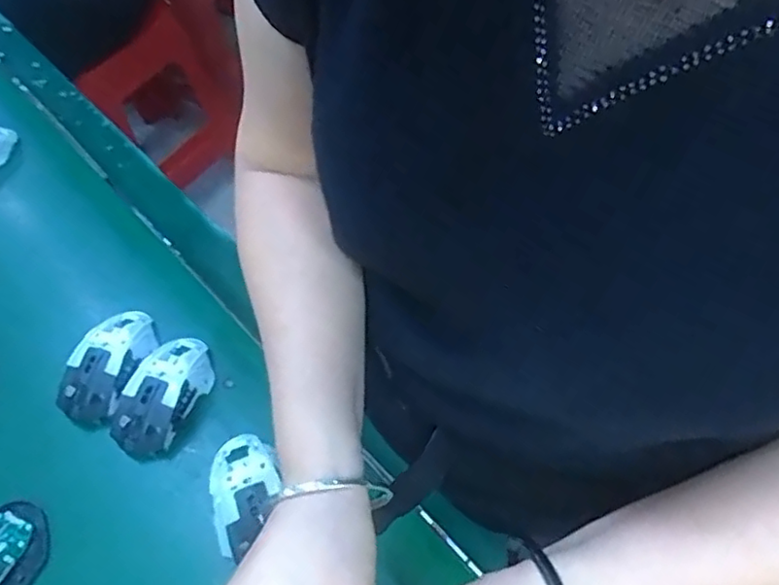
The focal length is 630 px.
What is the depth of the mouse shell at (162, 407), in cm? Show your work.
Opposite edges: (201, 340), (123, 451)
Actual size ~ 12.3 cm
Size in pixels = sqrt((201 - 123)**2 + (451 - 340)**2) = 136 px
Depth = focal length * actual size / size in pixels = 630 * 12.3 / 136 = 57.0 cm
